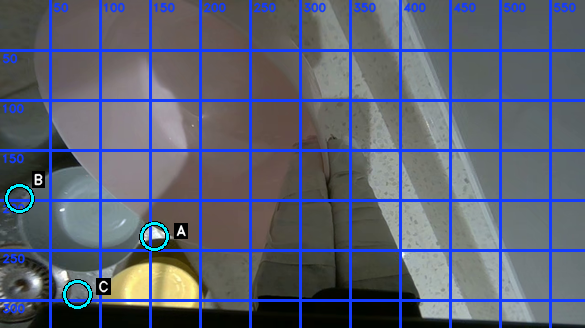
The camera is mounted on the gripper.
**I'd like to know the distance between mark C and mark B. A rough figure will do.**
0.14 metres

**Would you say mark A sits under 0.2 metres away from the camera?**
no

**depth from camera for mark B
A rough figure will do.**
0.36 metres

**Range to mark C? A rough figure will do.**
0.38 metres

